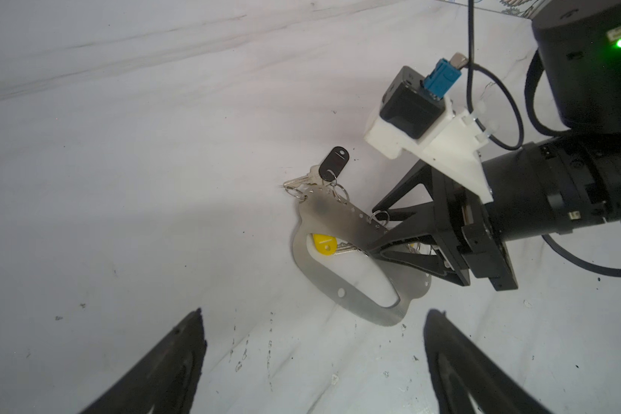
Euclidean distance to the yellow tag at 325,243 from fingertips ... 15.0 centimeters
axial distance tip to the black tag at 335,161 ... 20.3 centimeters
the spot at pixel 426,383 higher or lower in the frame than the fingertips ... lower
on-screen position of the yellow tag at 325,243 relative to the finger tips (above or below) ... above
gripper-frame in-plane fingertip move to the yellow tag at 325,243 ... right by 1.2 centimeters, down by 7.1 centimeters
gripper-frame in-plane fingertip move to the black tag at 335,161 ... right by 2.6 centimeters, down by 2.2 centimeters
